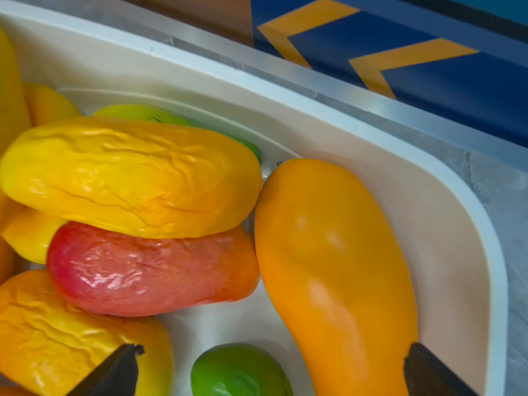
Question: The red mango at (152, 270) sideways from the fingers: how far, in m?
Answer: 0.064 meters to the left.

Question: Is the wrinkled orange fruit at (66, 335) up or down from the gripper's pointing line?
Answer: Down.

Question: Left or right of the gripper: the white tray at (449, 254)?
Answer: Right.

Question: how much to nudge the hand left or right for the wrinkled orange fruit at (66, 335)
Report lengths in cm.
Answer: 11.2 centimeters to the left.

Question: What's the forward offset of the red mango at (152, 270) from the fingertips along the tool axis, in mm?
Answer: Approximately 57 millimeters.

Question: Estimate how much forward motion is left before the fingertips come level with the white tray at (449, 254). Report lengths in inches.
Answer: Approximately 2.8 inches.

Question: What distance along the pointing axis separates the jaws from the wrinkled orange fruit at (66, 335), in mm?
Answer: Approximately 46 millimeters.

